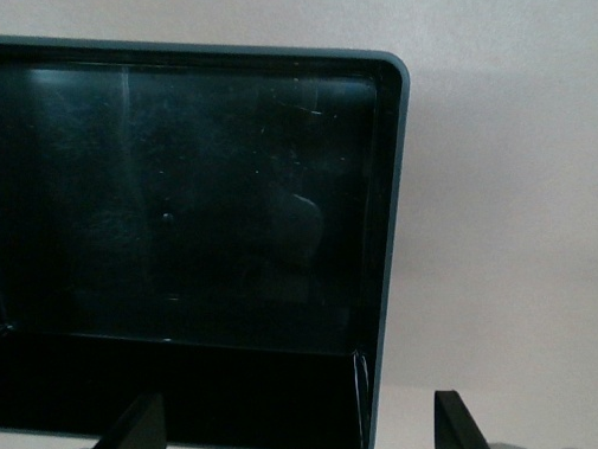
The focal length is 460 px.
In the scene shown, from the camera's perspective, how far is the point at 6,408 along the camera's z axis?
313 mm

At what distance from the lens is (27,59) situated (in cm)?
32.8

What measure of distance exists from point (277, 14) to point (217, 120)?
8.3 centimetres

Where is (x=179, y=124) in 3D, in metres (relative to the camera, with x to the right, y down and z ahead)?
(-0.086, -0.072, 0.340)

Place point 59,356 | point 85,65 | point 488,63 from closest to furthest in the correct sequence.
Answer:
1. point 488,63
2. point 85,65
3. point 59,356

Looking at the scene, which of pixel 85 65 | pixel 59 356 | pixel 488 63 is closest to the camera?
pixel 488 63

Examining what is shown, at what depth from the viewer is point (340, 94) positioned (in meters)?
0.318

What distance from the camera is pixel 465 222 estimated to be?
1.105 feet

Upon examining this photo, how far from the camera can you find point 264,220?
13.98 inches

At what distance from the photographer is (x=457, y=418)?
12.3cm

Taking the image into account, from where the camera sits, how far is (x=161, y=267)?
1.240 ft

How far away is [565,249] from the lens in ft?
1.092

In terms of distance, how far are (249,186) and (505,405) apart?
0.287m

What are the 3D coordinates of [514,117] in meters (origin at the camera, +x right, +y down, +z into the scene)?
(0.150, -0.074, 0.309)

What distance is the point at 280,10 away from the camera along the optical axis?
308mm

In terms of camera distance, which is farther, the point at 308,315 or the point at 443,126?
the point at 308,315

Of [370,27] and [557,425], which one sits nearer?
[370,27]

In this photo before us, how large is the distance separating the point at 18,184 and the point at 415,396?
1.207 feet

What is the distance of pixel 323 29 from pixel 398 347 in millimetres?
253

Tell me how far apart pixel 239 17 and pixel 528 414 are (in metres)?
0.394

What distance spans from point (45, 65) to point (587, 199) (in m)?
0.401

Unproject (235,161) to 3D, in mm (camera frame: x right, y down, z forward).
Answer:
(-47, -46, 343)

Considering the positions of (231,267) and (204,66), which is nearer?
(204,66)
